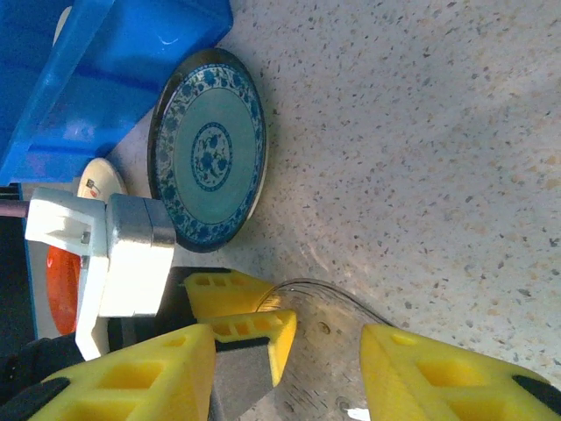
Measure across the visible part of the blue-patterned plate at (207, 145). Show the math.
Real span: about 14.7 cm
Edge pixels: (207, 50), (207, 251)
Apparent span = 251 - 50 = 201 px
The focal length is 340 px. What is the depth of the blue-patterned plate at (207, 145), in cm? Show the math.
Distance from the camera = focal length * real span / apparent span = 340 * 14.7 / 201 = 24.9 cm
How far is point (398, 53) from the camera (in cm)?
17.1
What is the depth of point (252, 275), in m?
0.246
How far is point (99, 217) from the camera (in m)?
0.137
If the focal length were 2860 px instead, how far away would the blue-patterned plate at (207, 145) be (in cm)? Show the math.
Distance from the camera = focal length * real span / apparent span = 2860 * 14.7 / 201 = 209.2 cm
